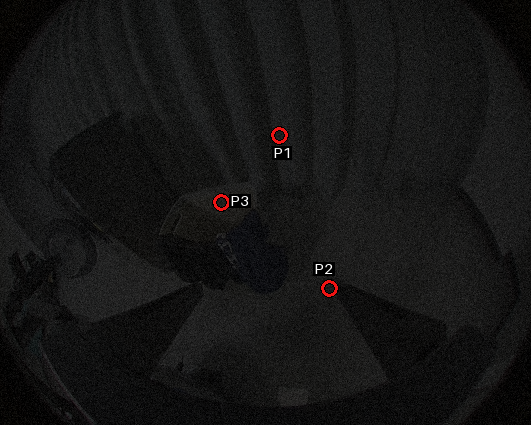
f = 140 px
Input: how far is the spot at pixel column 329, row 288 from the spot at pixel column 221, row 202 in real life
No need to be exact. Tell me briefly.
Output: Estimated: 607 millimetres.
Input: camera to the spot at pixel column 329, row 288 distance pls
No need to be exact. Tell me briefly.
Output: Around 546 millimetres.
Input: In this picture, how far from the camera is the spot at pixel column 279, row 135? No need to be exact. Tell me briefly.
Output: Its depth is about 668 millimetres.
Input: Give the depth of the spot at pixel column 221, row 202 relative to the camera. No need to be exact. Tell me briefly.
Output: It's about 634 millimetres away.
